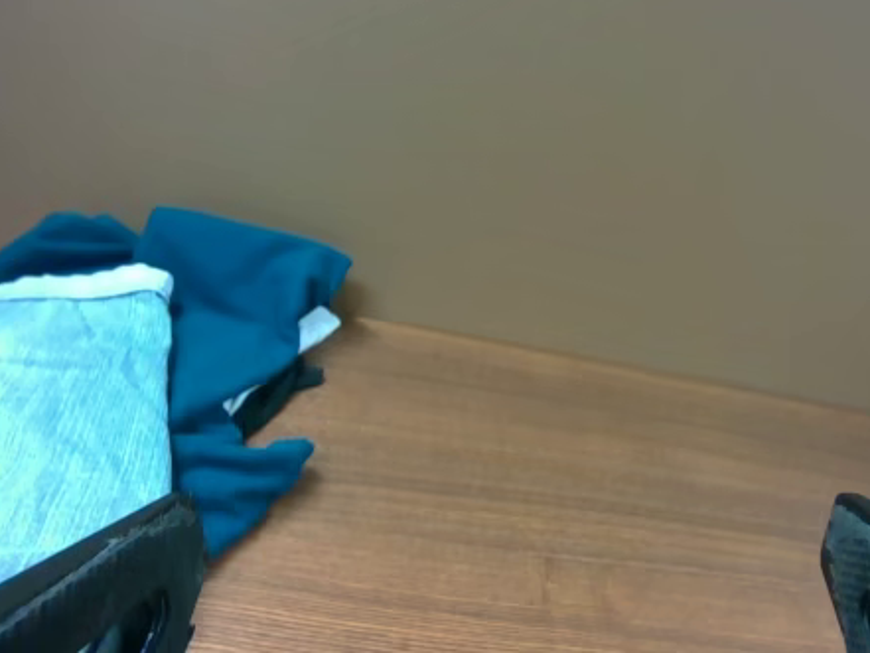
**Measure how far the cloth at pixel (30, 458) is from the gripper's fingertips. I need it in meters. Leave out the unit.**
0.312

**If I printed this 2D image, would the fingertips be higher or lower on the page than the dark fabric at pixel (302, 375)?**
lower

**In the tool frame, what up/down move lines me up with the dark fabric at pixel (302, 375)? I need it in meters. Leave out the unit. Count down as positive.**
0.196

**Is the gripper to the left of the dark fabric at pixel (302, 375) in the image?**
nope

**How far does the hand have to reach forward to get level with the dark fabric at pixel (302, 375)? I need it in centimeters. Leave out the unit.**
34.4

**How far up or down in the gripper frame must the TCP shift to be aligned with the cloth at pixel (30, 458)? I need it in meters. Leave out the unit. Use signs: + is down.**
0.128

